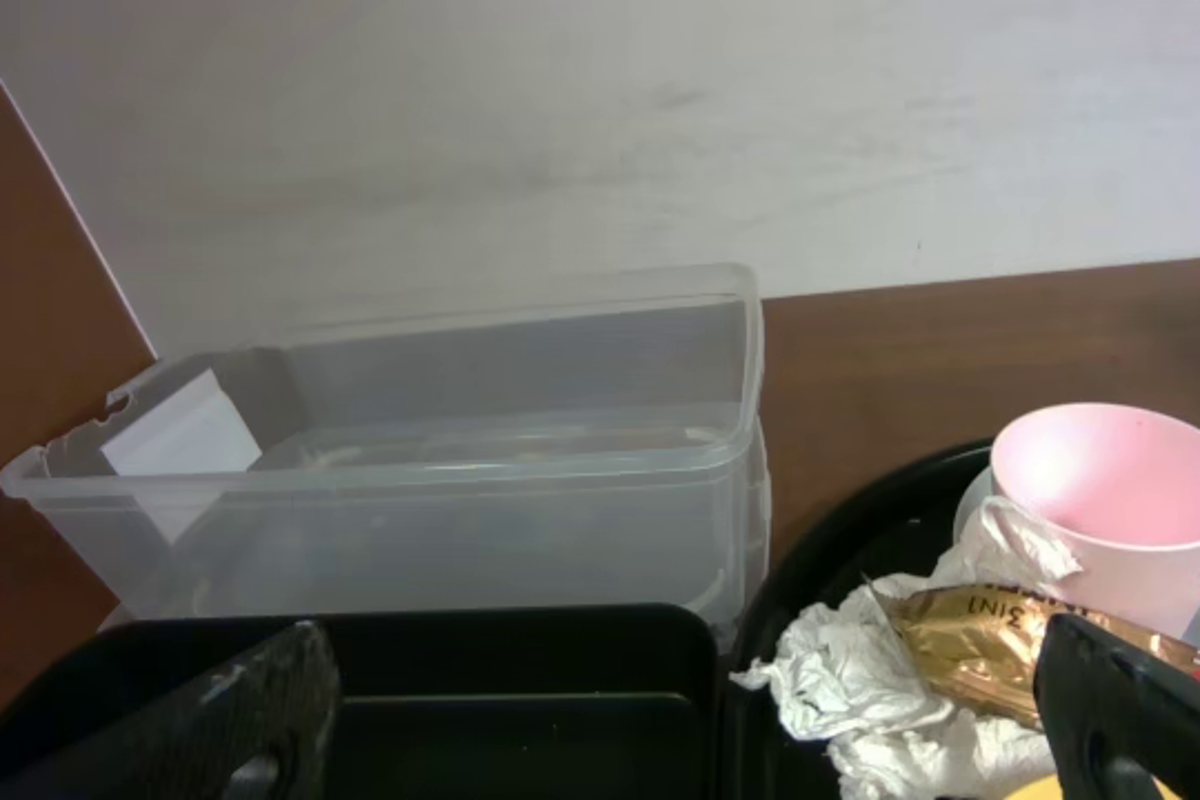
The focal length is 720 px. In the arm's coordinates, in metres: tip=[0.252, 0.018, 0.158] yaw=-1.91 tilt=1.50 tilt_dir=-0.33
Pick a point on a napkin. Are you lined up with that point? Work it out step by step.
Napkin: pixel (870, 678)
Going straight down, the gripper lands: below the image
Offset right in the image: about 0.049 m
Offset up in the image: about 0.115 m
Image right, in the arm's axes = (cos(yaw), sin(yaw)) = (cos(-1.91), sin(-1.91)) = (-0.333, -0.943)
Image up, in the arm's axes = (-sin(yaw), cos(yaw)) = (0.943, -0.333)
Move = offset right * image right + offset up * image up = 0.049 * (-0.333, -0.943) + 0.115 * (0.943, -0.333) = (0.092, -0.085) m
Goal = tip + move = (0.252, 0.018) + (0.092, -0.085) = (0.344, -0.067) m
Length of the move = sqrt(0.092^2 + (-0.085)^2) = 0.125 m
Lined up (within 0.02 m)? 0.125 >= 0.02, so no
